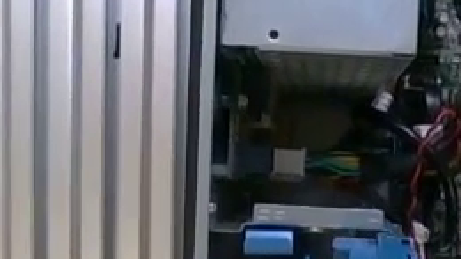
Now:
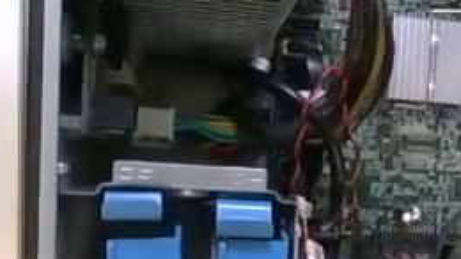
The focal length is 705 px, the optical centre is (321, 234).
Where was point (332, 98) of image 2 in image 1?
[447, 135]
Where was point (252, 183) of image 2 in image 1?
[370, 222]
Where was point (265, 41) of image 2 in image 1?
[386, 83]
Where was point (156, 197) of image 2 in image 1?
[288, 235]
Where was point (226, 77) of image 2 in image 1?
[352, 111]
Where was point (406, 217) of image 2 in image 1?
out of view
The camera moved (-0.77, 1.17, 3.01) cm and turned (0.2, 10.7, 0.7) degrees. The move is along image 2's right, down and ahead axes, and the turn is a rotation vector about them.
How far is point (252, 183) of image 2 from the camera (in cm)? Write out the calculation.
Match in image 1: (370, 222)
Lens distortion: small
With the camera's turn undone = (370, 222) rotated by (-0.2, -10.7, -0.7) degrees = (238, 225)
Disparity in y = 225 − 183 = 42 px
Pixels from centre = 225 − 234 = -9 px
Depth = (focal length × move down − pixels from centre × move ahead) / disparity = (705 × 1.17 − (-9) × 3.01) / 42 = (824.85 − (-27.09)) / 42 = 851.94 / 42 = 20.3 cm
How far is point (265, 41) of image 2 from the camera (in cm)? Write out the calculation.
Match in image 1: (386, 83)
Lens distortion: small
With the camera's turn undone = (386, 83) rotated by (-0.2, -10.7, -0.7) degrees = (252, 86)
Disparity in y = 86 − 41 = 45 px
Pixels from centre = 86 − 234 = -148 px
Depth = (focal length × move down − pixels from centre × move ahead) / disparity = (705 × 1.17 − (-148) × 3.01) / 45 = (824.85 − (-445.48)) / 45 = 1270.33 / 45 = 28.2 cm
